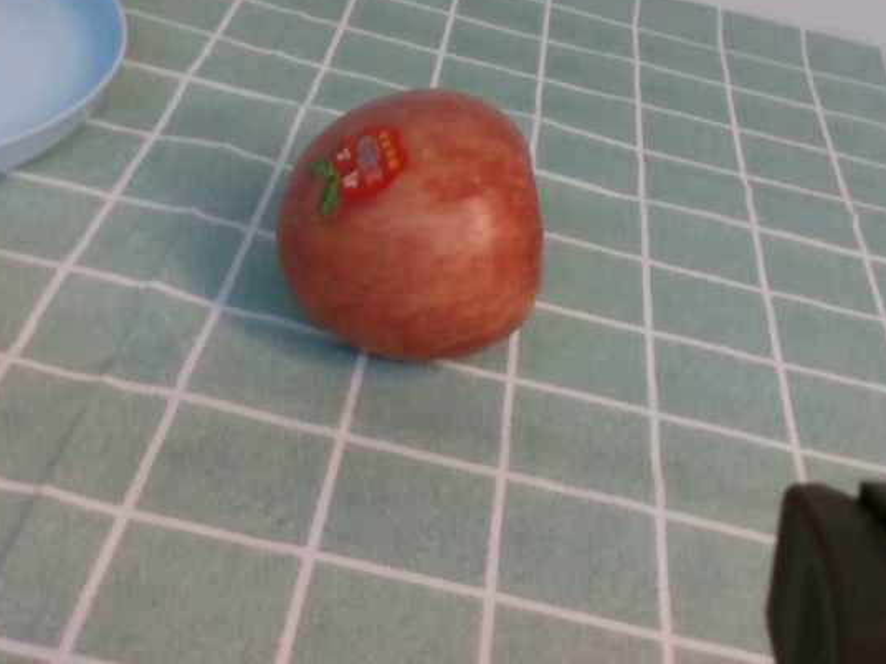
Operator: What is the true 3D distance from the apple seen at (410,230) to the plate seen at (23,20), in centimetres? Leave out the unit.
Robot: 23.1
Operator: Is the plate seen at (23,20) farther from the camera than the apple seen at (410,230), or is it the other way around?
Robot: plate
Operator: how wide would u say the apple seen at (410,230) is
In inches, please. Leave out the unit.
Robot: 3.3
